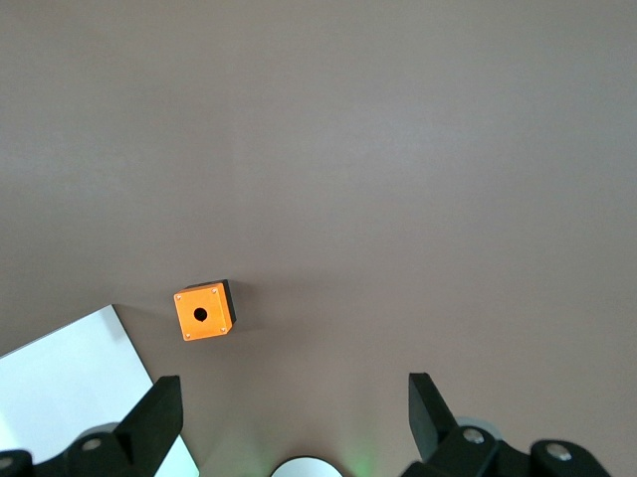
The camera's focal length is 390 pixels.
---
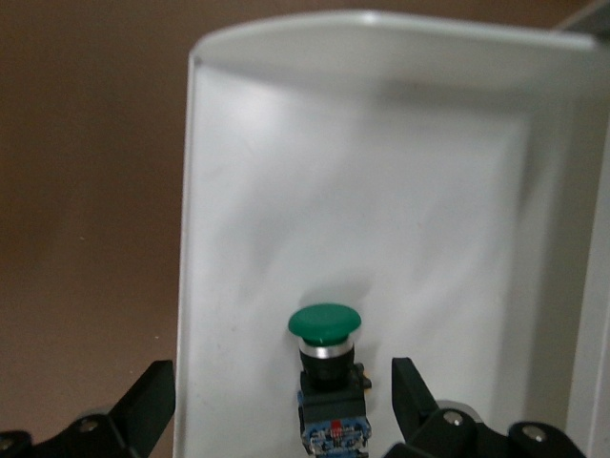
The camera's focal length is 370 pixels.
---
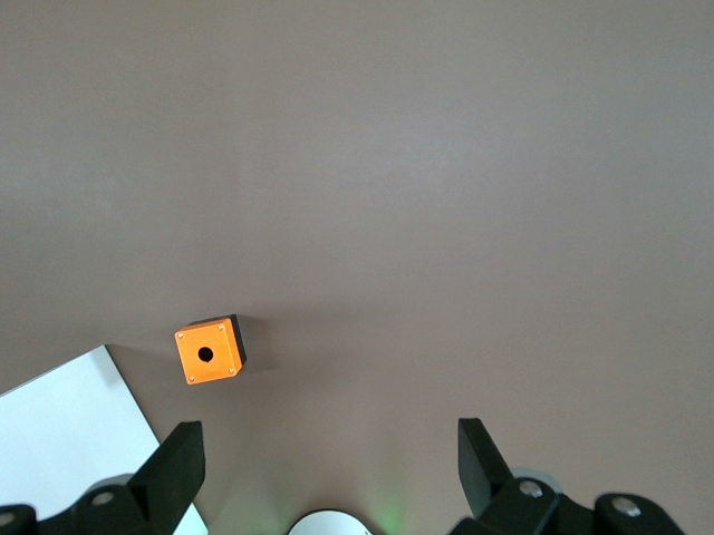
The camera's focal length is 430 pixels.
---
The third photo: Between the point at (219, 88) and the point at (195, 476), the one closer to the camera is the point at (195, 476).
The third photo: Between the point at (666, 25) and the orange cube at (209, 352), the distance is 79.8 centimetres.
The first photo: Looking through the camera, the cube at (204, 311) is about 61.0 centimetres away.
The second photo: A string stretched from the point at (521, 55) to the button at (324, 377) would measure 18.3 centimetres.
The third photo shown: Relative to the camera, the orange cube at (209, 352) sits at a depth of 60.6 centimetres.
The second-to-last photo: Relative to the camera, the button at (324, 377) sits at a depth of 18.9 centimetres.
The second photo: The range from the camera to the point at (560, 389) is 21.8 centimetres.
